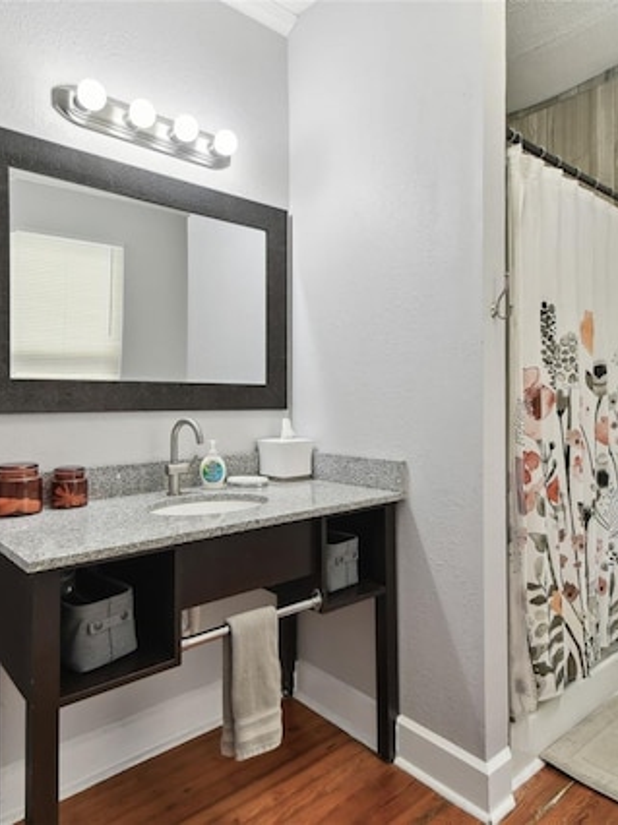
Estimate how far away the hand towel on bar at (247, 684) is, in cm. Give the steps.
Edges: (251, 609), (251, 757)
Physical size ≈ 38.0 cm
Size in pixels = 757 - 609 = 148 px
Focal length ≈ 550 px
Distance = focal length × physical size / size in pixels = 550 × 38.0 / 148 = 141.2 cm
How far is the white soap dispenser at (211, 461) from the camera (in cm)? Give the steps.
Edges: (212, 439), (212, 488)
Physical size ≈ 16.5 cm
Size in pixels = 488 - 439 = 49 px
Distance = focal length × physical size / size in pixels = 550 × 16.5 / 49 = 185.2 cm
